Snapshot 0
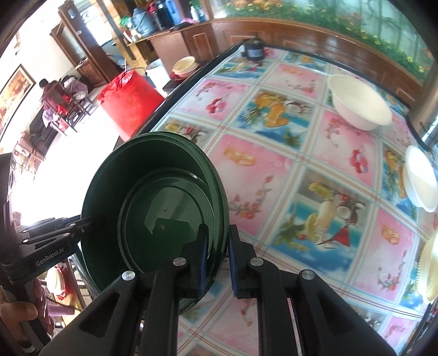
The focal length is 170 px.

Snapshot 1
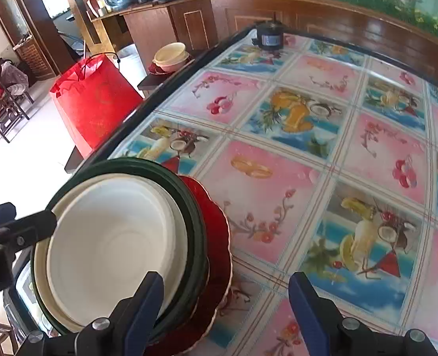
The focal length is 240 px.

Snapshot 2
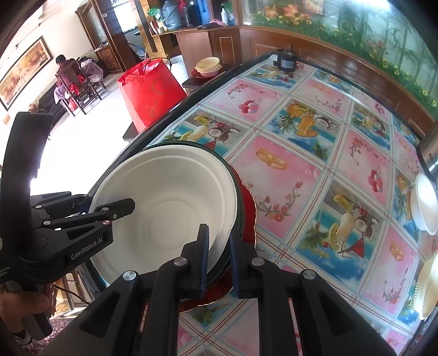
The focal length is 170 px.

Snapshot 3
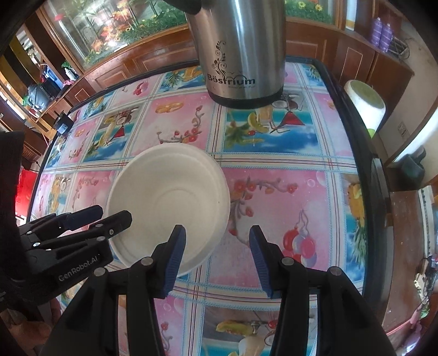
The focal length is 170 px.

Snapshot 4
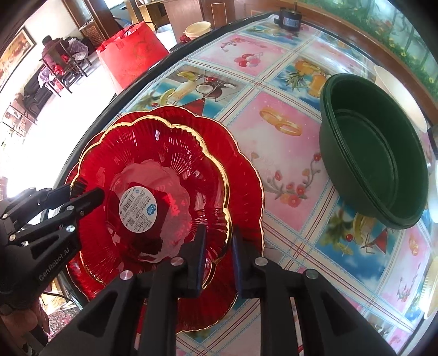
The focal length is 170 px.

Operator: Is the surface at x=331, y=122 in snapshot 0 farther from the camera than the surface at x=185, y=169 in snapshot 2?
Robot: yep
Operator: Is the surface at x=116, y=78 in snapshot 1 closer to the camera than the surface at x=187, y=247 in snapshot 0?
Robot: nope
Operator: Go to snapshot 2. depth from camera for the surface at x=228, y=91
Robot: 34.6 centimeters
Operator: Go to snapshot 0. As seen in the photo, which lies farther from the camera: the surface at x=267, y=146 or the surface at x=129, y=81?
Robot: the surface at x=129, y=81
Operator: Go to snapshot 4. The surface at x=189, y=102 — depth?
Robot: 19.5 centimeters
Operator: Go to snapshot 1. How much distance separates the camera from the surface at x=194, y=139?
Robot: 33.7 centimeters
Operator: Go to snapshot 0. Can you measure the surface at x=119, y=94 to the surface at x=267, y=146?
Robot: 51.7 centimeters
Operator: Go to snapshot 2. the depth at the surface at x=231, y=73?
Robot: 38.4 centimeters
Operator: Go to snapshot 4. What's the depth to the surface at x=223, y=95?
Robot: 19.2 centimeters
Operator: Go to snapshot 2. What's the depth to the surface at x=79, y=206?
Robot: 13.2 centimeters
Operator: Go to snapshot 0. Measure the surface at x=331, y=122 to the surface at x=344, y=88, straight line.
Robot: 10.6 centimeters
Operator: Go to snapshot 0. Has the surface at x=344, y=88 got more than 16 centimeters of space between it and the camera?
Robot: yep
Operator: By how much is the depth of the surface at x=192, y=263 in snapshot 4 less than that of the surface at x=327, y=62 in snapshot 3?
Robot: 57.8 centimeters
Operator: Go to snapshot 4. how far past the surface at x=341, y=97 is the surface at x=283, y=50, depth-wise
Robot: 8.0 centimeters
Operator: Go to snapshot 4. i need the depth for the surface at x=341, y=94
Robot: 13.3 centimeters
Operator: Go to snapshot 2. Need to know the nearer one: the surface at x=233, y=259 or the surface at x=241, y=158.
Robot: the surface at x=233, y=259
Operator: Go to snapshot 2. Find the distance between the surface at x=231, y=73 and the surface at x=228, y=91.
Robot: 9.4 centimeters
